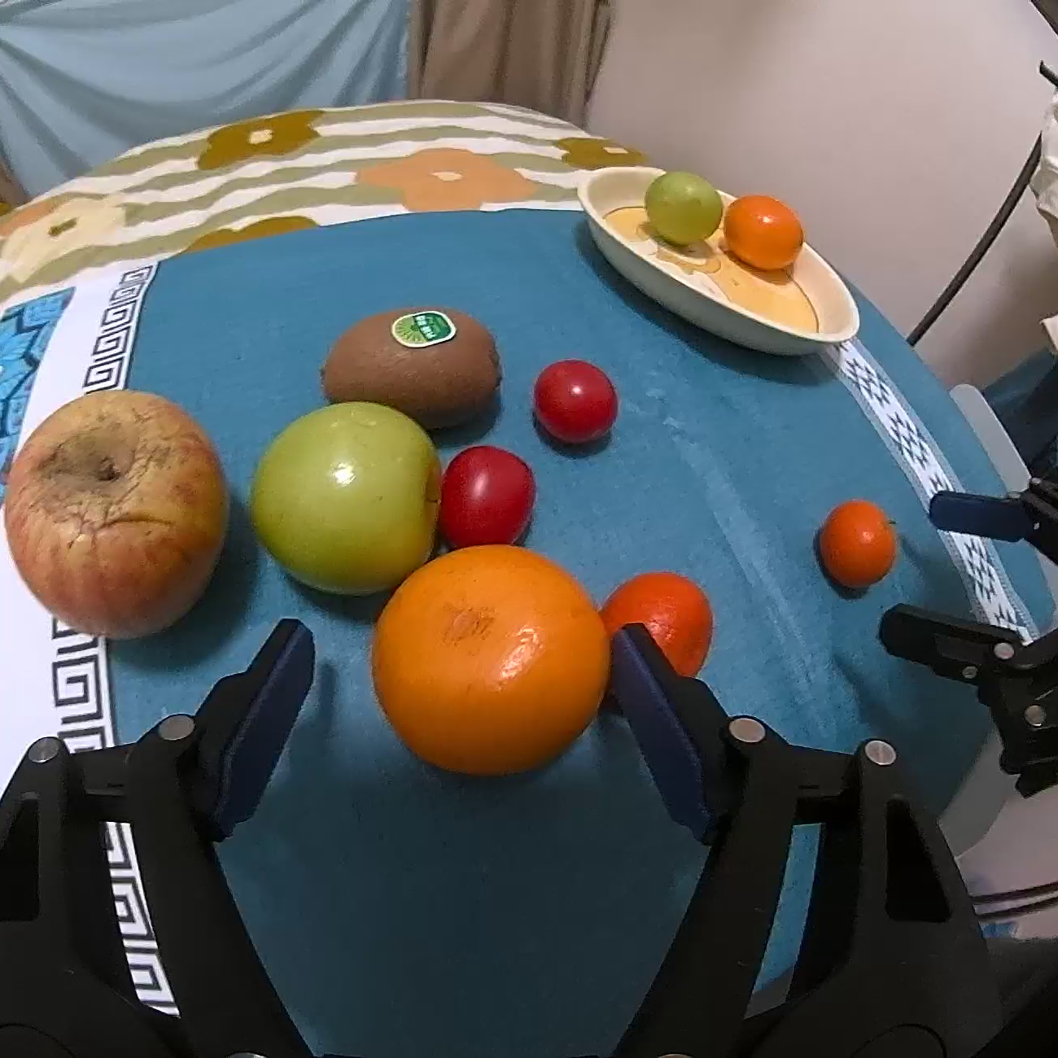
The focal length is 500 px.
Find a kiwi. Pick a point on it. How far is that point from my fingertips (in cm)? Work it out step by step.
Where the fingertips would meet: at (463, 629), depth ≈ 13.1 cm
Kiwi: at (428, 376), depth ≈ 16.0 cm
Ahead = object depth - fingertip depth = 16.0 - 13.1 = 2.9 cm
Right of the fingertips ≈ -1.1 cm
Down from the fingertips ≈ -7.4 cm
Total distance = √(ahead² + right² + down²) = √(2.9² + (-1.1)² + (-7.4)²) = 8.0 cm
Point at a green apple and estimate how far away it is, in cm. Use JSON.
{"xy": [347, 483], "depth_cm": 11.8}
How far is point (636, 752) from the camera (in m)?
0.129
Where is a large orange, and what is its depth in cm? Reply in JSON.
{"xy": [491, 652], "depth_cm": 10.1}
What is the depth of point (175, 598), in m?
0.111
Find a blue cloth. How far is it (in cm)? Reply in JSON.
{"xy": [424, 912], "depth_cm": 10.1}
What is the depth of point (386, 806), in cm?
11.7
